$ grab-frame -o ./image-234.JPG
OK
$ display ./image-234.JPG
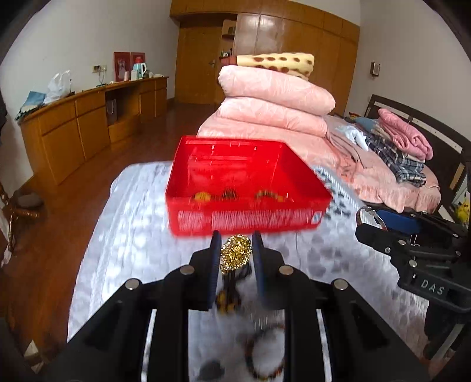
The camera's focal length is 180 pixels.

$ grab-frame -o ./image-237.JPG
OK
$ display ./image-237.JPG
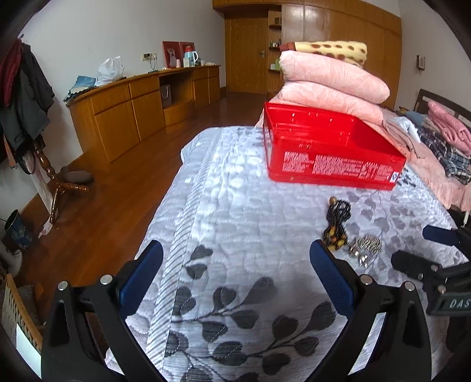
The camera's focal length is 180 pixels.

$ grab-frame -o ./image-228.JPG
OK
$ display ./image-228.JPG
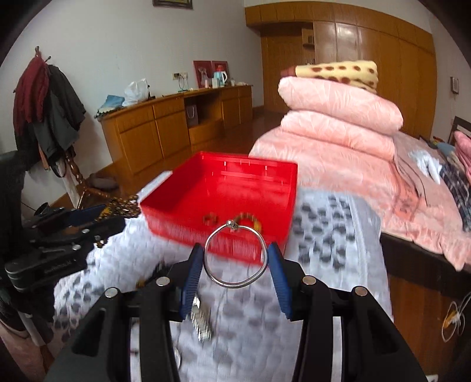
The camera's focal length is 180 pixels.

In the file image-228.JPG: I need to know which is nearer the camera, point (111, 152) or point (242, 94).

point (111, 152)

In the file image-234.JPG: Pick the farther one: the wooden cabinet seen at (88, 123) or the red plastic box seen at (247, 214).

the wooden cabinet

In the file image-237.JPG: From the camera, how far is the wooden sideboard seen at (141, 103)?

129.5 cm

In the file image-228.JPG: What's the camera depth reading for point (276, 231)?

30.9 cm

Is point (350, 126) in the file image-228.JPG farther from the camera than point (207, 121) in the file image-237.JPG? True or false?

false

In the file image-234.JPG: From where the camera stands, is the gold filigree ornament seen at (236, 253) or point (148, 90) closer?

the gold filigree ornament seen at (236, 253)

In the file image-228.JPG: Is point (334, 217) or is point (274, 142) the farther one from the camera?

point (274, 142)

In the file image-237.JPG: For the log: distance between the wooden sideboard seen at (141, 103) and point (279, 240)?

165.1 cm

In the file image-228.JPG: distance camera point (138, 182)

142.0 cm

